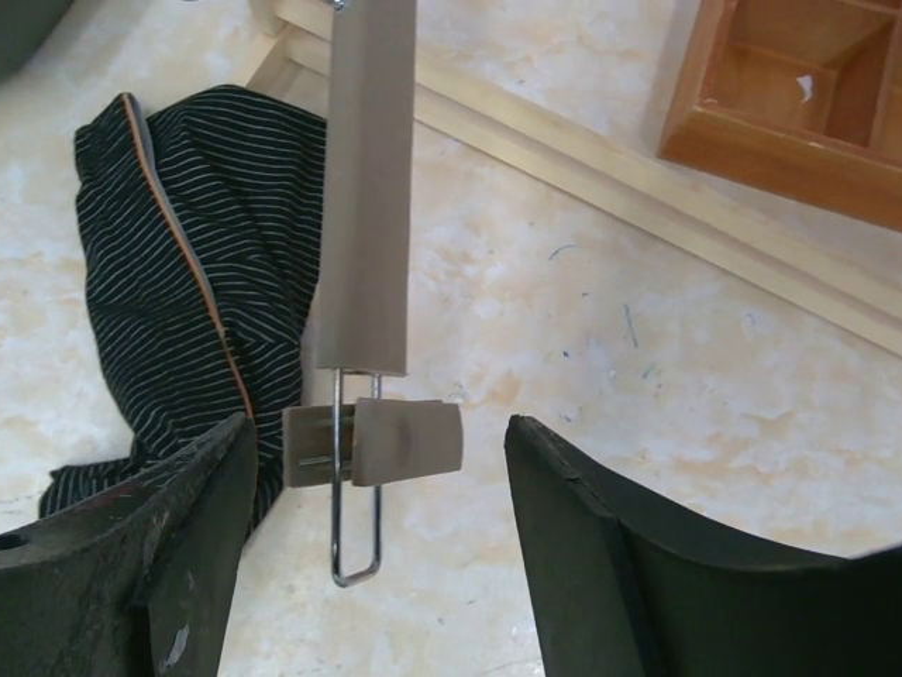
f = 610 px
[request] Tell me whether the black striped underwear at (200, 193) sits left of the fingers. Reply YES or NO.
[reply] YES
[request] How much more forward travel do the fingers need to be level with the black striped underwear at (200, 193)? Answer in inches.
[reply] Around 7.4 inches
